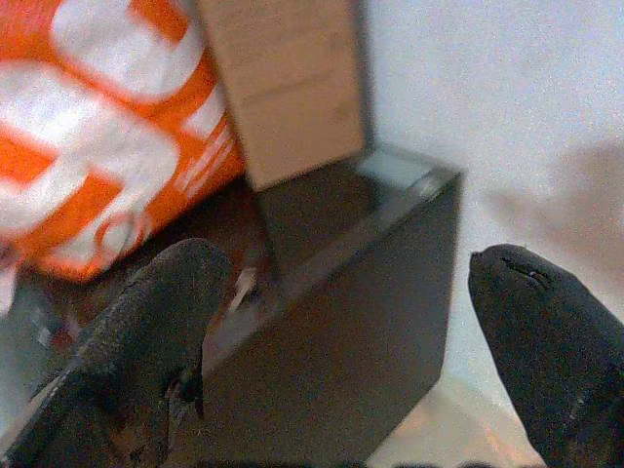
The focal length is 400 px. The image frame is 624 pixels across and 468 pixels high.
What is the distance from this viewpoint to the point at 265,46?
1.474ft

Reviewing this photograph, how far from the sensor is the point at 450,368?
84.3cm

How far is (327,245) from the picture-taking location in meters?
0.44

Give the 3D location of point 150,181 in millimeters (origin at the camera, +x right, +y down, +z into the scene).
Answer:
(-184, -59, 445)

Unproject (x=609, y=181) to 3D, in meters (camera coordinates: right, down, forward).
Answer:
(0.305, -0.055, 0.407)

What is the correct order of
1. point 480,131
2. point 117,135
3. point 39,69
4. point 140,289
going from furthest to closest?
1. point 480,131
2. point 117,135
3. point 39,69
4. point 140,289

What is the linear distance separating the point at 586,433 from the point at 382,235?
1.256 feet

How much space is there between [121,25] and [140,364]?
0.41 metres

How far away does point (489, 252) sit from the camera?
0.314 feet

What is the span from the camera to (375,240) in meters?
0.44

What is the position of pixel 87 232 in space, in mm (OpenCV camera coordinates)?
(-242, -2, 421)

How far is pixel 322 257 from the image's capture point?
424mm

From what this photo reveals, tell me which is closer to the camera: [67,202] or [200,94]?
[67,202]

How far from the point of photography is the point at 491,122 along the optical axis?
47.1 cm

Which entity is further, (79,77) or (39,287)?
(39,287)

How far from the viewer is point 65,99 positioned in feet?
1.21

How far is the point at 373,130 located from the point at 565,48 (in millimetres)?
280

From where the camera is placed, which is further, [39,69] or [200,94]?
[200,94]

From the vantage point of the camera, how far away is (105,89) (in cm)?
38.6

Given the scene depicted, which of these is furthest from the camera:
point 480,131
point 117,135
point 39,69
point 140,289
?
point 480,131

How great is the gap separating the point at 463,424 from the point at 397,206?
1.889 feet

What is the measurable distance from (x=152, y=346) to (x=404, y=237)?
0.43 meters

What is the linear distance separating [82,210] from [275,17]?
0.29m
